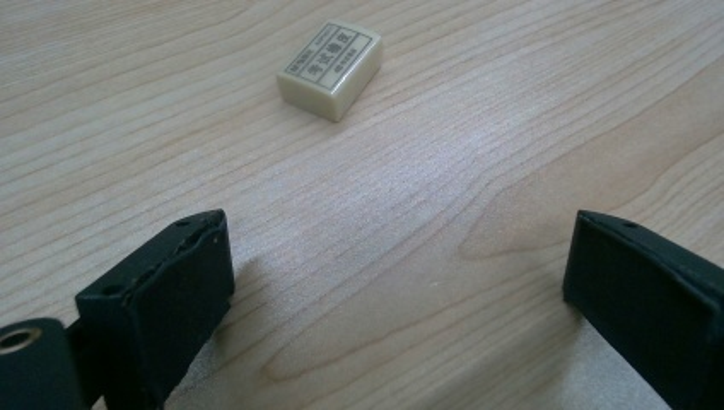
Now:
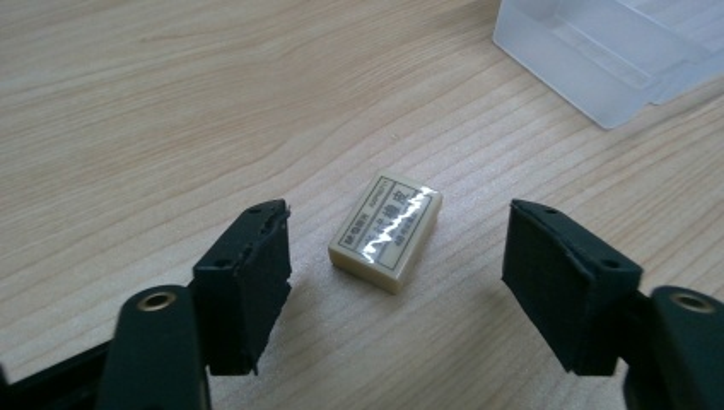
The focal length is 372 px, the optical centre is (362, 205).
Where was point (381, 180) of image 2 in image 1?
[328, 25]
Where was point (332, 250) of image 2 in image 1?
[279, 76]
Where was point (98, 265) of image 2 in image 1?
[72, 100]
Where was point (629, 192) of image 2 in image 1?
[558, 52]
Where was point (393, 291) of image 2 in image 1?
[333, 116]
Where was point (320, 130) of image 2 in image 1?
[280, 0]
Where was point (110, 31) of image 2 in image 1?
out of view
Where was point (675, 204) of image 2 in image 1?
[598, 61]
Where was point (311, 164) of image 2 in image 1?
[270, 26]
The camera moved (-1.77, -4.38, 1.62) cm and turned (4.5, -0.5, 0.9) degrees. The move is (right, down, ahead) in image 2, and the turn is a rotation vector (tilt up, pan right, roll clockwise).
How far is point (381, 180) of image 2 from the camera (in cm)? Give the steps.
Same point in image 1: (328, 25)
Lens distortion: small
Without the rotation = (328, 25) rotated by (-4.5, 0.5, -0.9) degrees = (330, 60)
Shift in y = 60 − 180 = -120 px
Pixels from centre = 60 − 205 = -145 px
Depth = (focal length × move down − pixels from centre × move ahead) ÷ shift = (372 × (-4.38) − (-145) × 1.62) ÷ (-120) = (-1629.36 − (-234.9)) ÷ (-120) = -1394.46 ÷ (-120) = 11.6 cm
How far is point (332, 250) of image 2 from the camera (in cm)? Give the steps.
Same point in image 1: (279, 76)
Lens distortion: small
Without the rotation = (279, 76) rotated by (-4.5, 0.5, -0.9) degrees = (283, 109)
Shift in y = 109 − 250 = -141 px
Pixels from centre = 109 − 205 = -96 px
Depth = (focal length × move down − pixels from centre × move ahead) ÷ shift = (372 × (-4.38) − (-96) × 1.62) ÷ (-141) = (-1629.36 − (-155.52)) ÷ (-141) = -1473.84 ÷ (-141) = 10.5 cm
